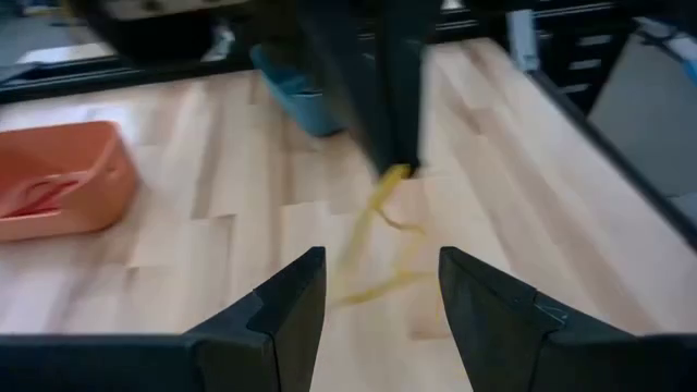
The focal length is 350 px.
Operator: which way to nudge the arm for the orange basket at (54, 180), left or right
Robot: It's left for the orange basket at (54, 180).
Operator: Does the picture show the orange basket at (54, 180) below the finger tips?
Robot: No.
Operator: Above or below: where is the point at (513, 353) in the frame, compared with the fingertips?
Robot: The point at (513, 353) appears below the fingertips in the frame.
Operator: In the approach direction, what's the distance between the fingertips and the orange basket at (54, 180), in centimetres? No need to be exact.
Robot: 26 cm in the pointing direction.
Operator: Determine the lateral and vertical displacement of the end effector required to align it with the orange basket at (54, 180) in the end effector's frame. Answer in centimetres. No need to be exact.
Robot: Move 33 cm to the left and 5 cm down.
